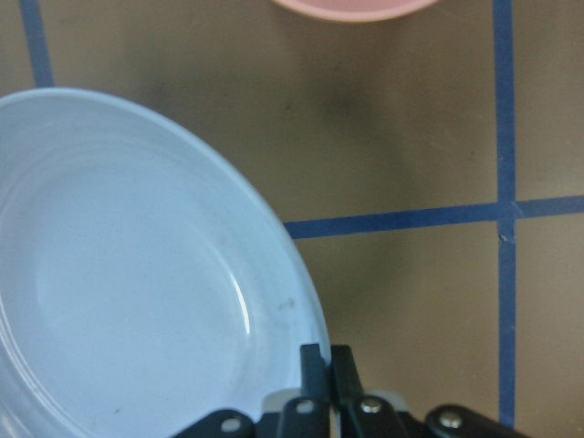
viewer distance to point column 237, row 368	7.3 inches.
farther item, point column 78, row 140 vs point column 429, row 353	Point column 429, row 353.
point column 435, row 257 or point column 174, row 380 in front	Point column 174, row 380.
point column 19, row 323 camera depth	7.3 inches.
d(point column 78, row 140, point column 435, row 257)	7.3 inches.
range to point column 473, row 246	9.3 inches.
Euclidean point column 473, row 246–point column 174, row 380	6.7 inches.
